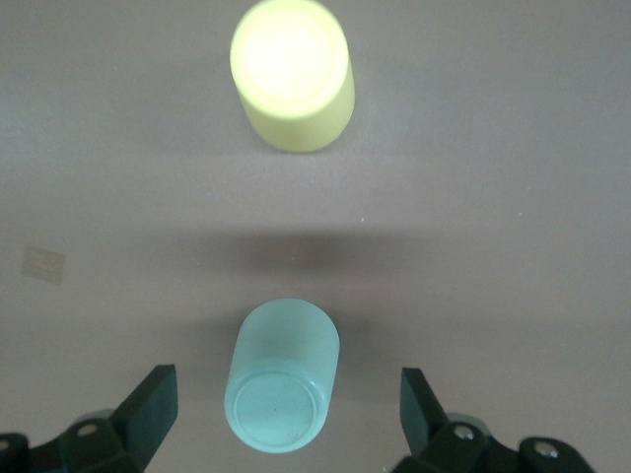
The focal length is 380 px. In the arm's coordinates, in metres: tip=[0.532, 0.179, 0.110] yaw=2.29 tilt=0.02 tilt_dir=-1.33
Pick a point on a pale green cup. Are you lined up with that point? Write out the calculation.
Pale green cup: at (283, 386)
Spot straight below the gripper: (303, 311)
Offset right in the image ≈ -0.008 m
Offset up in the image ≈ -0.022 m
Image right, in the arm's axes = (cos(yaw), sin(yaw)) = (cos(2.29), sin(2.29)) = (-0.659, 0.752)
Image up, in the arm's axes = (-sin(yaw), cos(yaw)) = (-0.752, -0.659)
Move = offset right * image right + offset up * image up = -0.008 * (-0.659, 0.752) + (-0.022) * (-0.752, -0.659) = (0.022, 0.008) m
Target = tip + move = (0.532, 0.179) + (0.022, 0.008) = (0.554, 0.187) m
Length of the move = sqrt(0.022^2 + 0.008^2) = 0.023 m
Lined up (within 0.02 m)? 0.023 >= 0.02, so no
